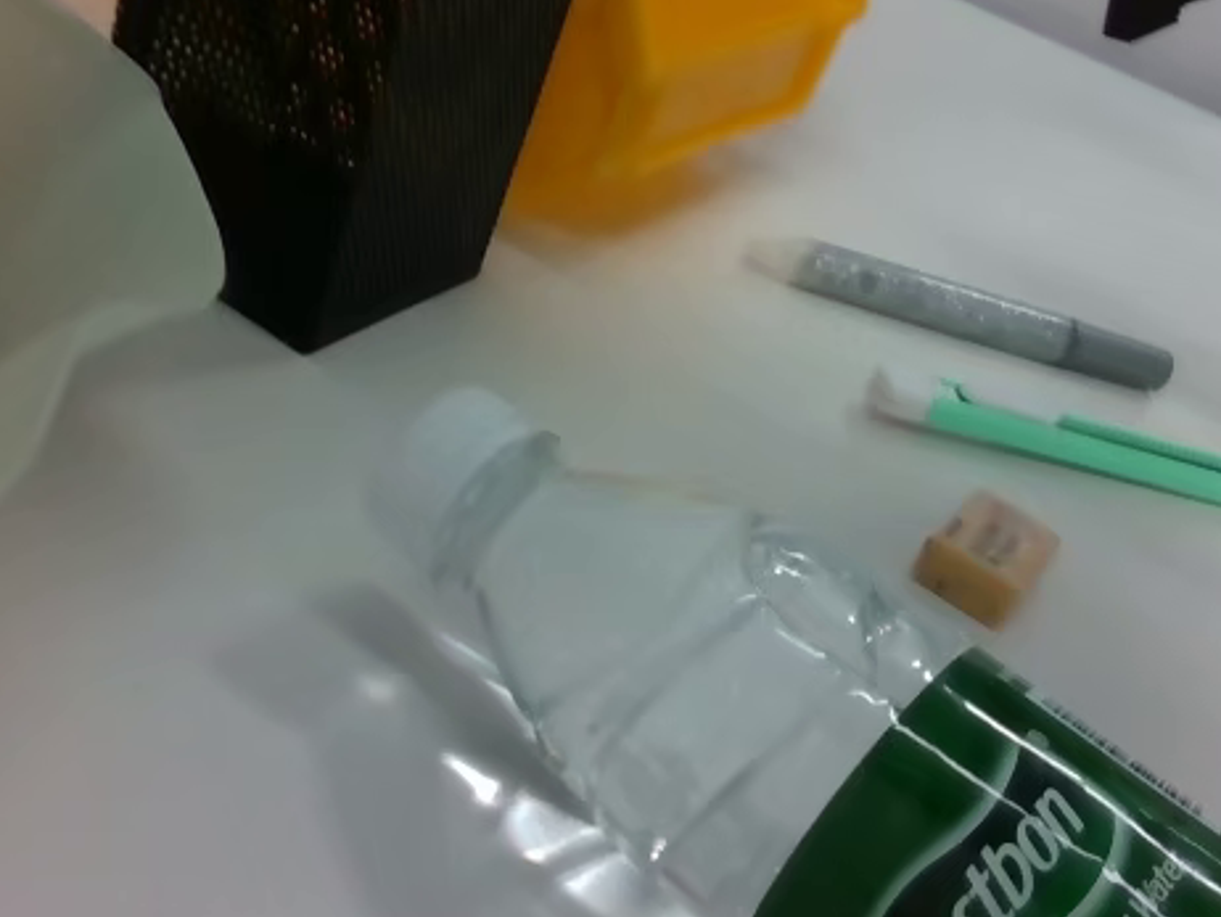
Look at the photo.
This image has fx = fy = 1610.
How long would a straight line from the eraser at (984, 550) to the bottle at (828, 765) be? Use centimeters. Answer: 14.0 centimeters.
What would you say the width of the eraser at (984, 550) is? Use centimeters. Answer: 2.3 centimeters.
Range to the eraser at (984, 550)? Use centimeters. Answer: 35.5 centimeters.
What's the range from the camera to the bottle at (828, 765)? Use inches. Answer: 9.1 inches.
